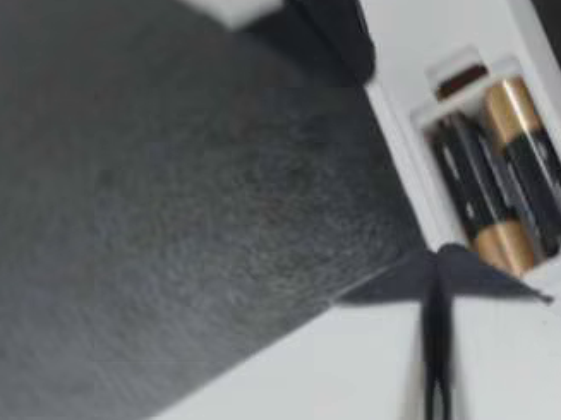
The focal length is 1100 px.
### Should the gold cap at (x=510, y=107) go left or right if it is to be horizontally centred in this photo?
left

### In camera terms, the target is the gold cap at (x=510, y=107): what left/right, up/down and forward/back move should the battery at (x=467, y=163) make to get there?
right 0.011 m; up 0.014 m; back 0.001 m

